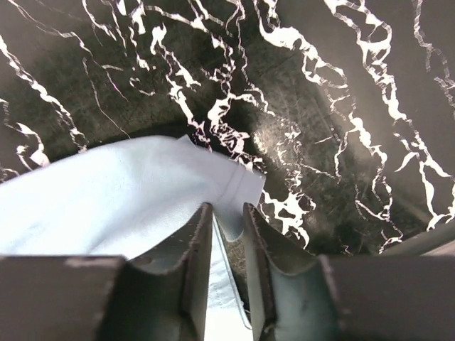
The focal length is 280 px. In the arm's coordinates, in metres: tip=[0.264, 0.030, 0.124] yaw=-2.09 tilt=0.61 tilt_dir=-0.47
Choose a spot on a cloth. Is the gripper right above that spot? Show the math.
Cloth: at (116, 198)
Spot straight below the gripper: (232, 164)
Error right in the image ≈ -0.103 m
Error up in the image ≈ -0.027 m
Image right, in the arm's axes = (cos(yaw), sin(yaw)) = (cos(-2.09), sin(-2.09)) = (-0.496, -0.868)
Image up, in the arm's axes = (-sin(yaw), cos(yaw)) = (0.868, -0.496)
Move = error right * image right + error up * image up = -0.103 * (-0.496, -0.868) + (-0.027) * (0.868, -0.496) = (0.028, 0.103) m
New position = tip + move = (0.264, 0.030) + (0.028, 0.103) = (0.292, 0.133) m
Distance to move = sqrt(0.028^2 + 0.103^2) = 0.107 m
Lined up (within 0.02 m)? 0.107 >= 0.02, so no
